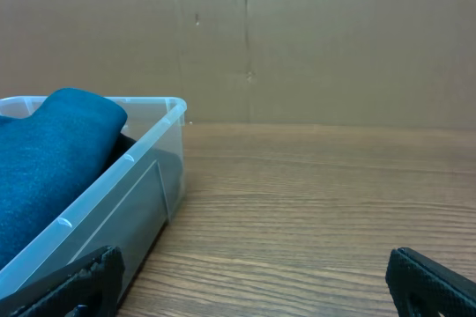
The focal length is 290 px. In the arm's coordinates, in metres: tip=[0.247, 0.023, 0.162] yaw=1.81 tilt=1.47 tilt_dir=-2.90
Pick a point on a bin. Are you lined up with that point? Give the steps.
Bin: at (143, 184)
Spot straight below the gripper: below the picture
Error right in the picture ≈ -0.111 m
Error up in the picture ≈ 0.161 m
Picture right, in the arm's axes = (cos(yaw), sin(yaw)) = (cos(1.81), sin(1.81)) = (-0.237, 0.972)
Picture up, in the arm's axes = (-sin(yaw), cos(yaw)) = (-0.972, -0.237)
Move = error right · picture right + error up · picture up = -0.111 · (-0.237, 0.972) + 0.161 · (-0.972, -0.237) = (-0.130, -0.146) m
Goal = tip + move = (0.247, 0.023) + (-0.130, -0.146) = (0.117, -0.123) m
Distance to move = √((-0.130)² + (-0.146)²) = 0.195 m
Lined up (within 0.02 m)? 0.195 ≥ 0.02, so no
